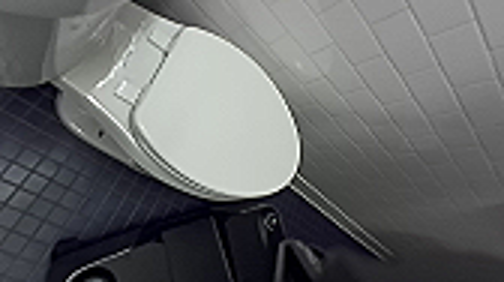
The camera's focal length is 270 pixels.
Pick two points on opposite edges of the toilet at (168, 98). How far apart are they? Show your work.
Real span: about 32.8 cm
Edge pixels: (134, 167), (203, 30)
Apparent span = sqrt((203 - 134)^2 + (167 - 30)^2) = 153 px
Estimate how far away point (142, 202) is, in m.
0.94
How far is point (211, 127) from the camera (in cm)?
57.4
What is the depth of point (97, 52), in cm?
47.4
